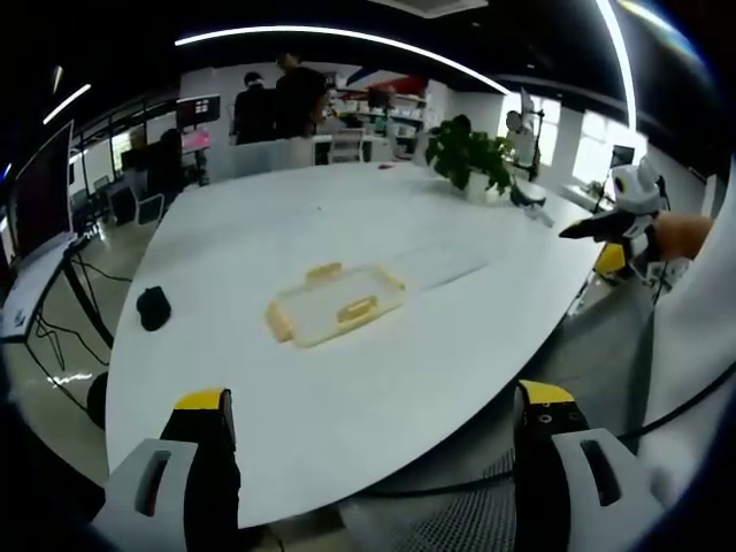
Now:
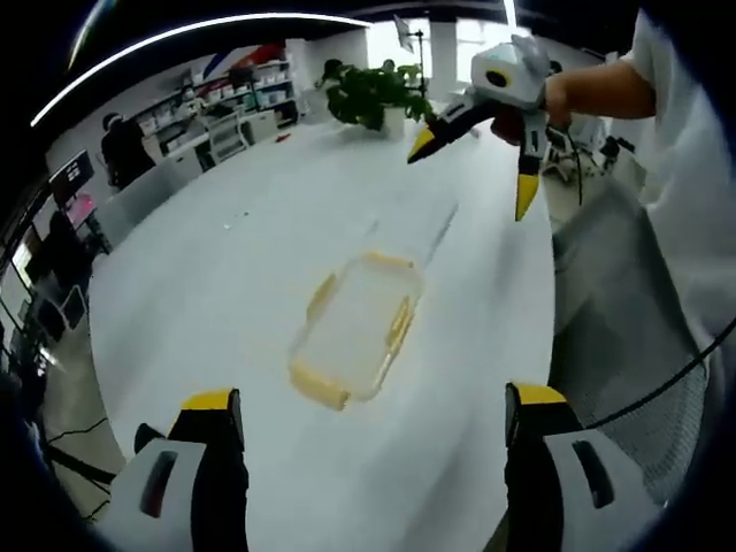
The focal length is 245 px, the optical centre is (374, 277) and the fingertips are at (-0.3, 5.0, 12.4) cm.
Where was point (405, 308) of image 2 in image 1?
[368, 303]
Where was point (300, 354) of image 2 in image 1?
[283, 300]
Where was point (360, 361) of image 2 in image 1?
[317, 323]
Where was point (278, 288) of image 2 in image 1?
[303, 260]
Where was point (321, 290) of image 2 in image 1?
[323, 269]
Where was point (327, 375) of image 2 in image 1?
[290, 319]
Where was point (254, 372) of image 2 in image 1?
[247, 295]
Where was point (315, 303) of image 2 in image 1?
[314, 274]
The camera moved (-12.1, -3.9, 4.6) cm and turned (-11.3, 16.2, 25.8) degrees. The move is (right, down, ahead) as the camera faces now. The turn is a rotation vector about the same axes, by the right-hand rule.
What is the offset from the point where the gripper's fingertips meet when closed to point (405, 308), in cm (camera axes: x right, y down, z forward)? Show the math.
In image 1: (368, 303)
Lens distortion: small
Without the rotation = (368, 303) rotated by (11.3, -16.2, -25.8) degrees = (300, 272)
Shift in x = 300 - 405 = -105 px
Pixels from centre = 300 - 374 = -74 px
Depth = (focal length × move right - pixels from centre × move ahead) / shift = (245 × (-12.1) - (-74) × 4.6) / (-105) = (-2964.5 - (-340.4)) / (-105) = -2624.1 / (-105) = 25.0 cm
Right of the camera = (x - centre x) × depth / focal length = (405 - 374) × 25.0 / 245 = 3.2 cm
Down from the camera = (y - centre y) × depth / focal length = (308 - 277) × 25.0 / 245 = 3.2 cm
From the fingertips = (right, down, depth) - fingertips = (3.2, 3.2, 25.0) - (-0.3, 5.0, 12.4) = (3.5, -1.8, 12.6) cm
If I closed now, would that point be between the fingertips? no
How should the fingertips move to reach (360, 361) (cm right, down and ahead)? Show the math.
In image 1: (317, 323)
Lens distortion: small
Without the rotation = (317, 323) rotated by (11.3, -16.2, -25.8) degrees = (260, 315)
Shift in x = 260 - 360 = -100 px
Pixels from centre = 260 - 374 = -114 px
Depth = (focal length × move right - pixels from centre × move ahead) / shift = (245 × (-12.1) - (-114) × 4.6) / (-100) = (-2964.5 - (-524.4)) / (-100) = -2440.1 / (-100) = 24.4 cm
Right of the camera ≈ -1.5 cm
Down from the camera ≈ 8.8 cm
From the fingertips = (right, down, depth) - fingertips = (-1.5, 8.8, 24.4) - (-0.3, 5.0, 12.4) = (-1.2, 3.8, 12.0) cm
If I closed now, would that point be between the fingertips? no
